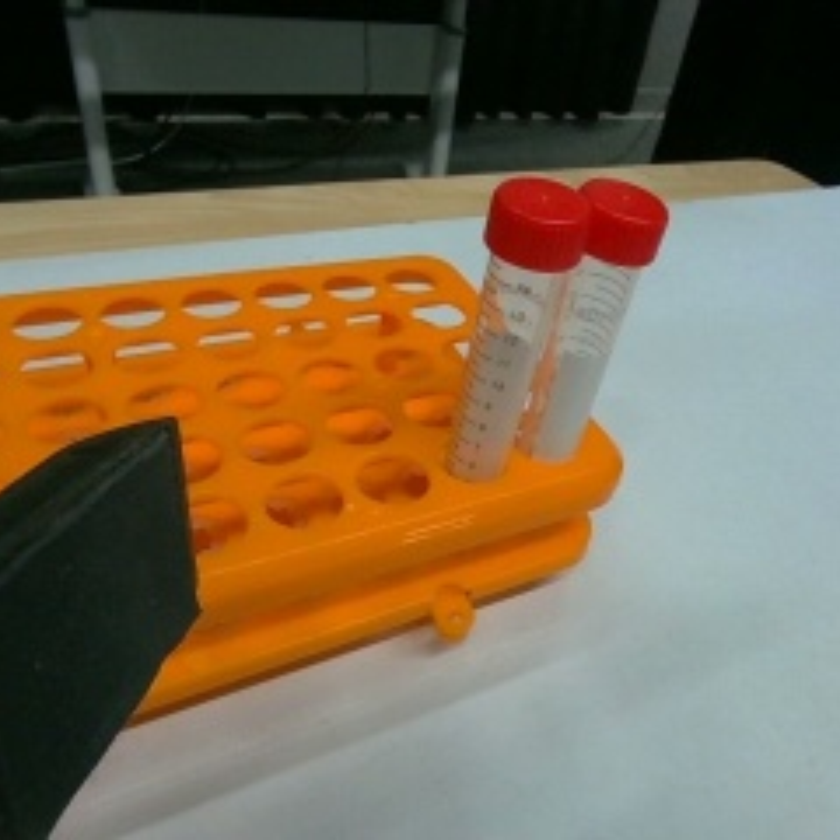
To pick up the red cap at (537, 208), how wide is it across, in centimeters? Reply in plain English. -> roughly 1.9 centimeters
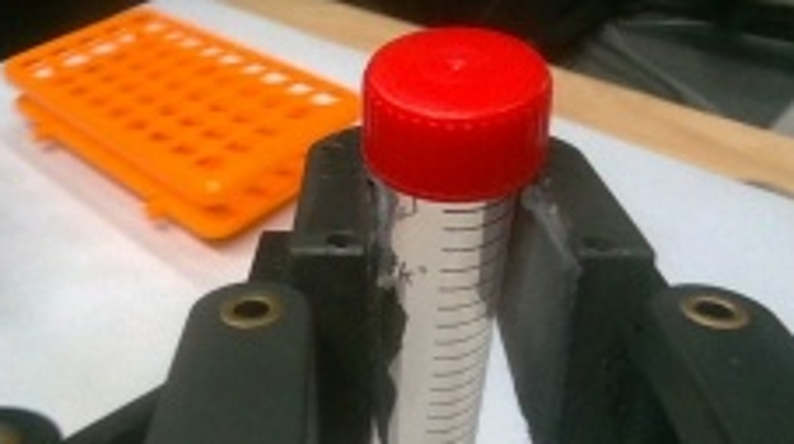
To pick up the red screw cap at (452, 78), how wide is it across, in centimeters? Reply in plain English. -> roughly 1.7 centimeters
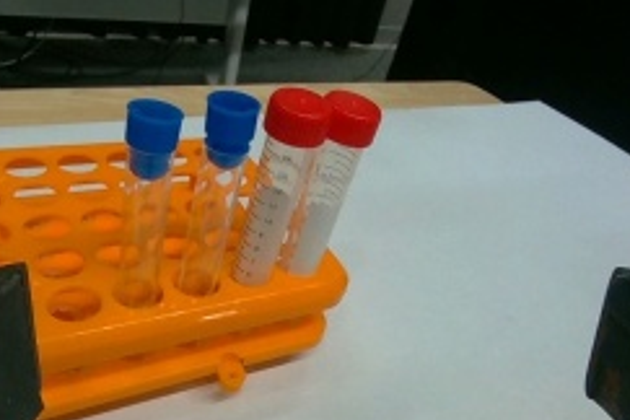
To pick up the blue cap at (229, 105), how wide is it across, in centimeters? Reply in plain English. -> roughly 1.5 centimeters
